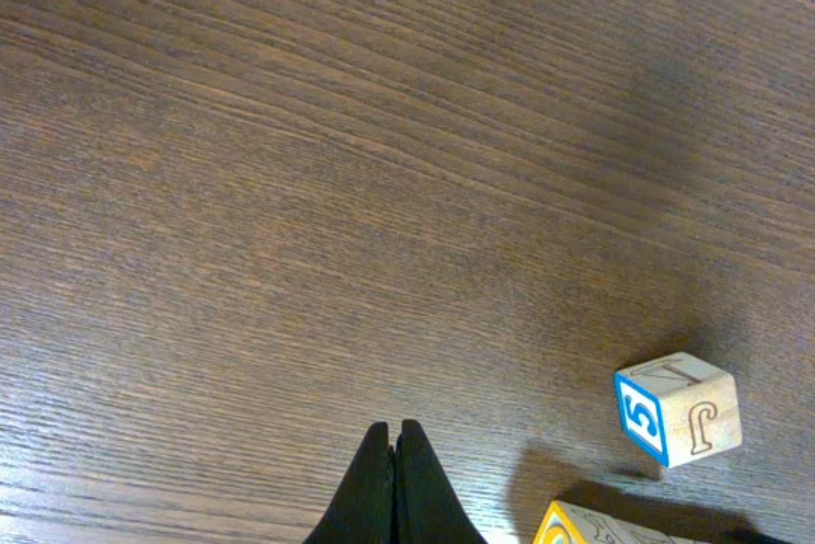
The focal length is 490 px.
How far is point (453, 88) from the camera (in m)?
0.181
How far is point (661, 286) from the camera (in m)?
0.203
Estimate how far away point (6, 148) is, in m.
0.165
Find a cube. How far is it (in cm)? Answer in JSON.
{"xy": [675, 390], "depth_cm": 17.9}
